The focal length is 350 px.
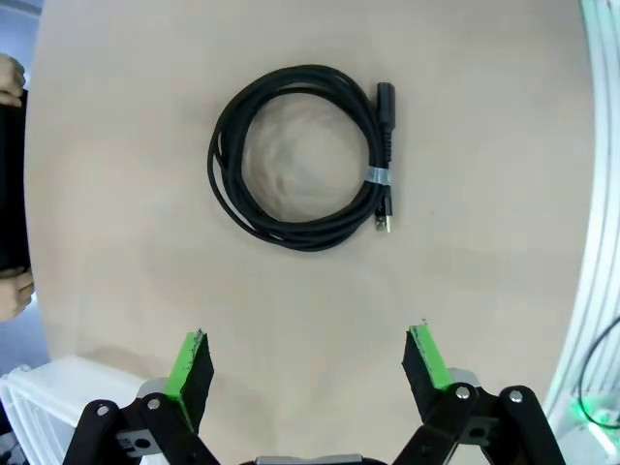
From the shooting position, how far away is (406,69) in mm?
236

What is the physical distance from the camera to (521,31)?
0.210m

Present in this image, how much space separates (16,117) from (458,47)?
2.158 feet

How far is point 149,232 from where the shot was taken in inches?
11.88

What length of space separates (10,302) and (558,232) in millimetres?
754

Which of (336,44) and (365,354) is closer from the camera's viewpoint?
(336,44)

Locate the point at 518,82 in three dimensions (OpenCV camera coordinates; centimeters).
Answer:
(16.2, -12.1, 21.9)

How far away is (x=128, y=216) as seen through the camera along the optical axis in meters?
0.303

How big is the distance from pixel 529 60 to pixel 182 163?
30.1cm

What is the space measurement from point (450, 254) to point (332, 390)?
15.7 centimetres

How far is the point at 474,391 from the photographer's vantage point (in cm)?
9.2

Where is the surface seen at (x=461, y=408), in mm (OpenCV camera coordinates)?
(43, 48, 86)

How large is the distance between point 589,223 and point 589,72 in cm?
12.9

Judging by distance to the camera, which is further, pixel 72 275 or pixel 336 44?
pixel 72 275

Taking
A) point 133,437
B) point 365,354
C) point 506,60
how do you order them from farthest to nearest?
point 365,354 > point 506,60 > point 133,437

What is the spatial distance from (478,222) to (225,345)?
0.791ft

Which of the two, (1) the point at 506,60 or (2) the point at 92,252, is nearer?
(1) the point at 506,60

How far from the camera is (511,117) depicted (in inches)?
8.90

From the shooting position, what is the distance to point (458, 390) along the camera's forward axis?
94 mm

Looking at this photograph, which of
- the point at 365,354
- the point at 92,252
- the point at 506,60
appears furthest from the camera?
the point at 92,252

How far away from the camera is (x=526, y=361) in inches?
10.04

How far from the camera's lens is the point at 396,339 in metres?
0.274

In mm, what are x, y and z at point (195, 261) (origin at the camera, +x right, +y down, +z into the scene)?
(-100, 20, 296)
